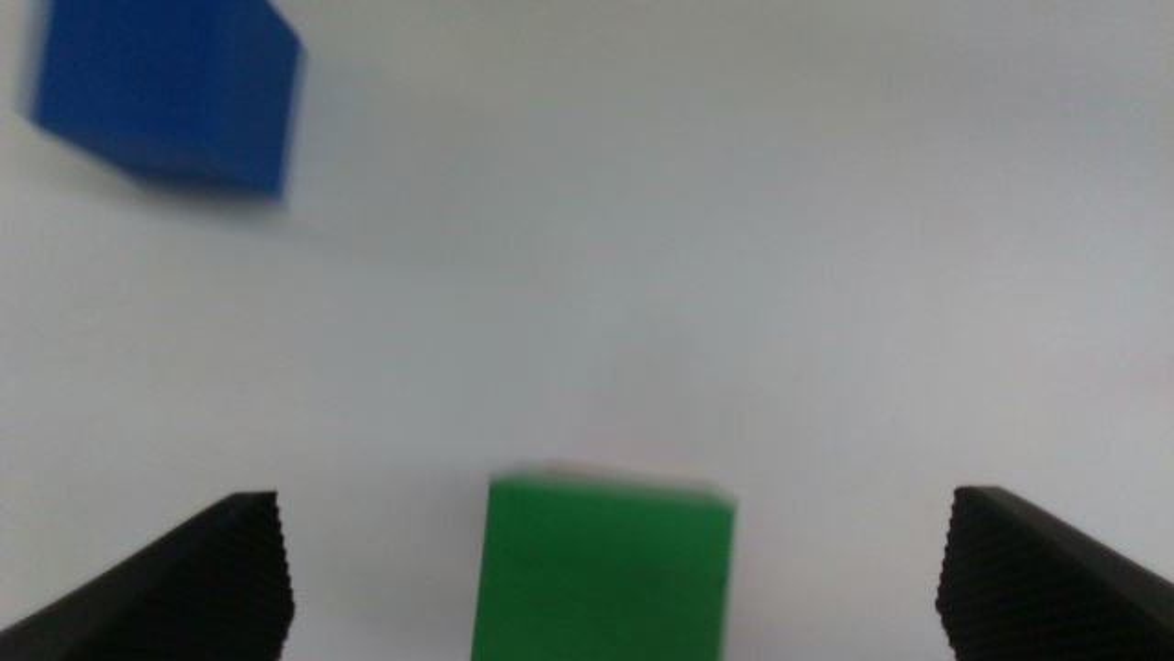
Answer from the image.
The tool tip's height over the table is 5.0 inches.
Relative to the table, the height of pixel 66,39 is 2.2 inches.
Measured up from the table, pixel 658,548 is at 3.2 inches.
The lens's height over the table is 9.8 inches.
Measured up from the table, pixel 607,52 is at 0.0 inches.
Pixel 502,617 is 3.4 inches above the table.
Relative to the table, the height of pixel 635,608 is 3.3 inches.
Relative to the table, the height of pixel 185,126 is 2.0 inches.
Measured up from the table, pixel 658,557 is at 3.2 inches.
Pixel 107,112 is 2.1 inches above the table.
